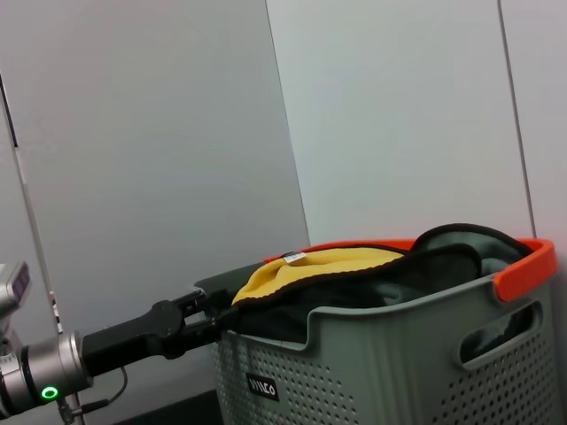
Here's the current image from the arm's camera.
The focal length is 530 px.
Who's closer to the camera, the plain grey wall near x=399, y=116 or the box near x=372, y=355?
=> The box
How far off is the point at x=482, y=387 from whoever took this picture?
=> 42.8 centimeters
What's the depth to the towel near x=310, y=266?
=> 53.5 centimeters
